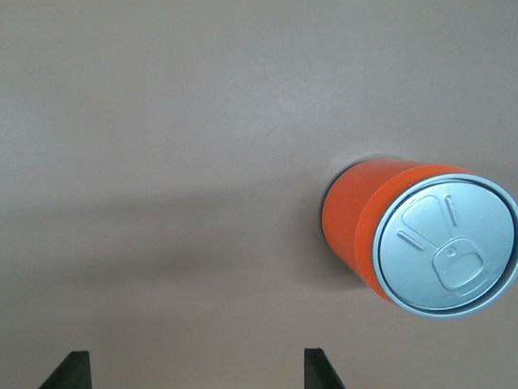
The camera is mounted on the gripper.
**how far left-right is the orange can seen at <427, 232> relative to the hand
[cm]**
right: 23.7 cm

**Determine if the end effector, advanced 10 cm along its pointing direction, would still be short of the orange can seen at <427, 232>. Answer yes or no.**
yes

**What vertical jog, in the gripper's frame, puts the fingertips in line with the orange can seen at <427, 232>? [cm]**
up: 2.2 cm

